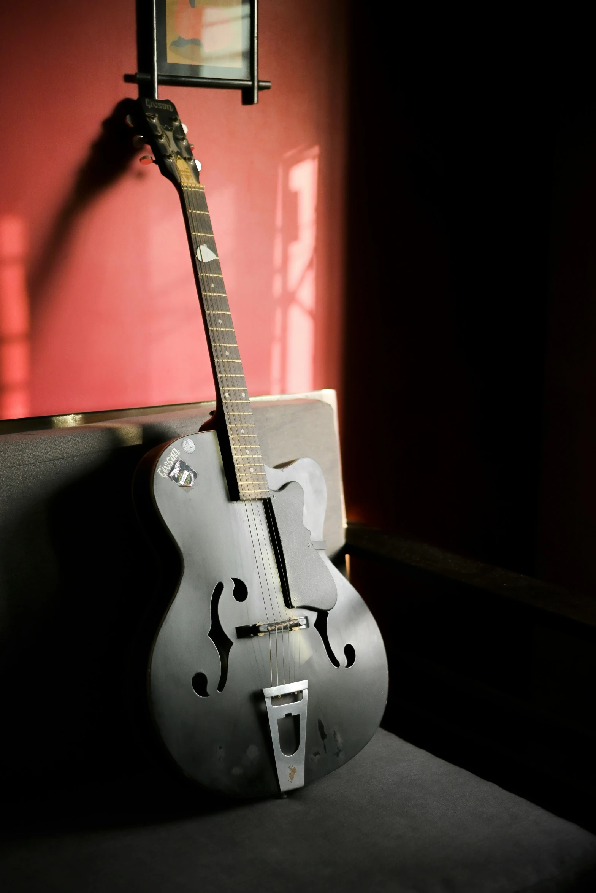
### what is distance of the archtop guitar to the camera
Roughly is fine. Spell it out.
One hundred eighty-four centimetres.

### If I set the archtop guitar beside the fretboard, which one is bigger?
The archtop guitar.

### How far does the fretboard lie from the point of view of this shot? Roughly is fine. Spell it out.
One hundred ninety-three centimetres.

